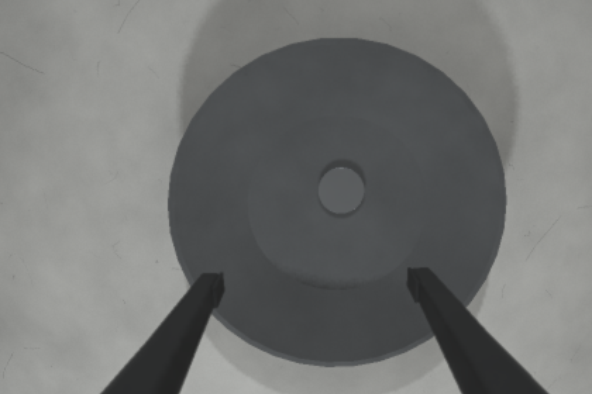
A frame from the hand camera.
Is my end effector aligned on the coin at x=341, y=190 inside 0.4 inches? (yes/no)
no
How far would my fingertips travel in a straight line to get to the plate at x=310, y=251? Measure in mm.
59 millimeters
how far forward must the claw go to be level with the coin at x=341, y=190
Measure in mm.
56 millimeters
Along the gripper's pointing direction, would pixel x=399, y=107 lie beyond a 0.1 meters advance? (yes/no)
no
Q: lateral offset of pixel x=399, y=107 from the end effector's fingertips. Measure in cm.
right by 3.9 centimeters
